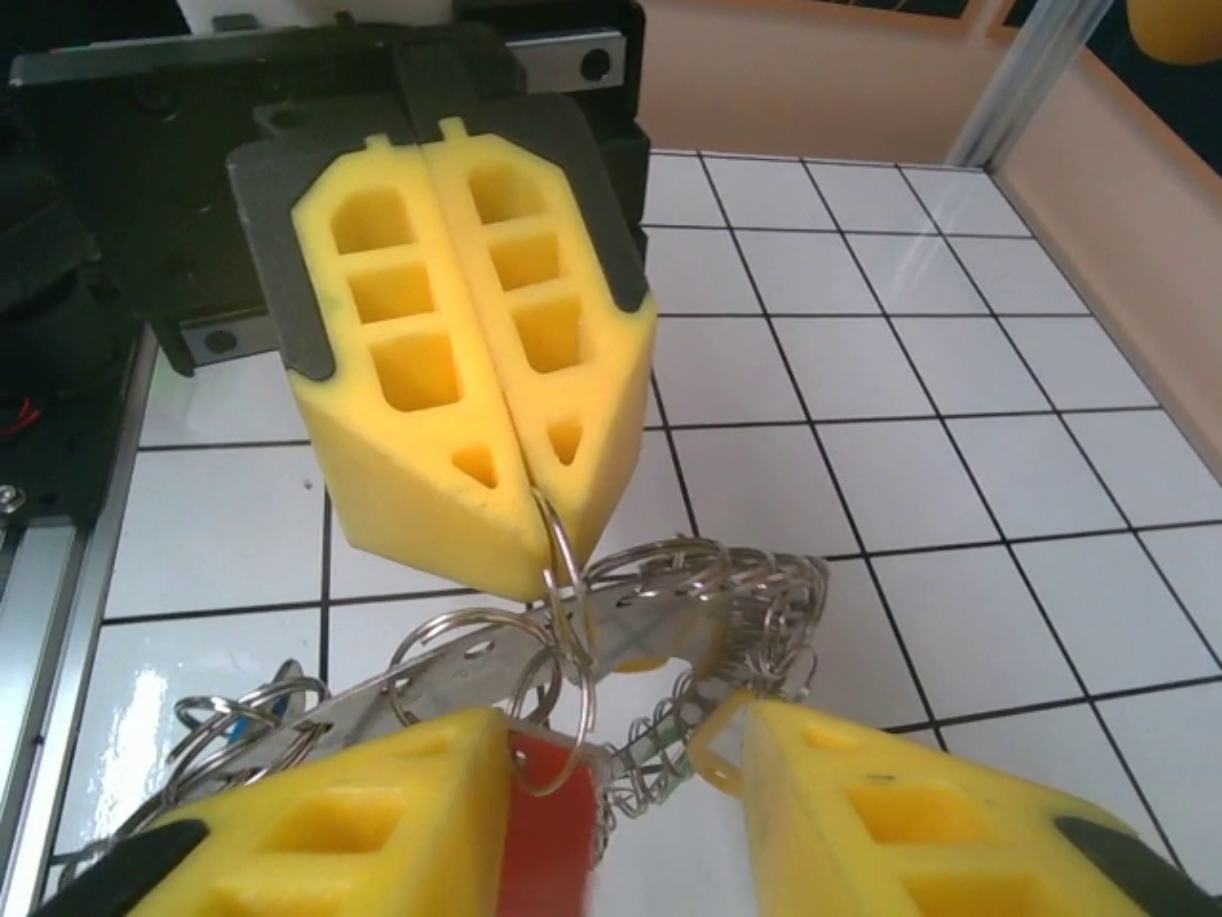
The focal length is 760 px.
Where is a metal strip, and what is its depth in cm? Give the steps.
Pixel: (1058, 27)
Edges: (1003, 63), (1047, 93)
Size in the image = sqrt((1047 - 1003)^2 + (93 - 63)^2) = 53 px
Actual size ≈ 5.1 cm
Depth = focal length * actual size / size in the image = 760 * 5.1 / 53 = 73.1 cm
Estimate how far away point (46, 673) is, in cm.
33.1
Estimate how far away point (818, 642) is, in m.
0.405
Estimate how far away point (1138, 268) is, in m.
0.635
